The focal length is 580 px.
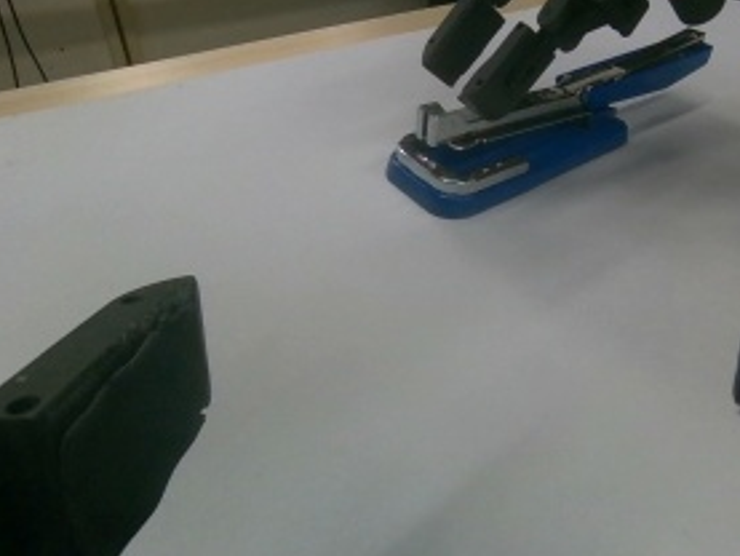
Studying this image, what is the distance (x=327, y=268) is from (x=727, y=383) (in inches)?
5.99

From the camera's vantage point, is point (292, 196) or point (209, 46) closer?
point (292, 196)

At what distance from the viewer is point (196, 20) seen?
55.66 inches

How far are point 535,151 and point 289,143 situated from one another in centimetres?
12.9

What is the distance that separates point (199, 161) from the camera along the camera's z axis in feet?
0.983

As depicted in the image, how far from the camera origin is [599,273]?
0.231 metres

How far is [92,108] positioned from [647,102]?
335 mm

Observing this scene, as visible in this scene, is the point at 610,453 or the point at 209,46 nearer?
the point at 610,453

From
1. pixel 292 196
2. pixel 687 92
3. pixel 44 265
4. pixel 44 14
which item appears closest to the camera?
pixel 44 265

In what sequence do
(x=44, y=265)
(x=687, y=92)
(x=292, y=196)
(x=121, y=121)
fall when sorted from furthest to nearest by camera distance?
(x=687, y=92), (x=121, y=121), (x=292, y=196), (x=44, y=265)

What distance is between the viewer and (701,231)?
0.252 meters

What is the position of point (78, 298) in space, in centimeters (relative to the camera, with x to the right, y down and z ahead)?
(-10.9, 0.7, 22.7)

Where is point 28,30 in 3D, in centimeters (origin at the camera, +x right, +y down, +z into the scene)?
(-69.9, -50.8, 122.1)

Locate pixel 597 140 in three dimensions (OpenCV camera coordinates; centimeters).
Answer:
(11.9, -7.2, 29.5)

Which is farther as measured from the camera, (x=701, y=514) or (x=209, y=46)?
(x=209, y=46)

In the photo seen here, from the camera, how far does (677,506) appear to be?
0.159 m

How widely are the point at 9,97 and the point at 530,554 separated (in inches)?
17.10

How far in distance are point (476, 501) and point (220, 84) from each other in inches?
12.04

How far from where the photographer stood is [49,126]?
32.8 centimetres

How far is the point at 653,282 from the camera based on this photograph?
8.94 inches

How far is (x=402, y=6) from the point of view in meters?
1.675

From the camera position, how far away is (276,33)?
1.528 meters

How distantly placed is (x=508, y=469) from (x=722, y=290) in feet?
0.412
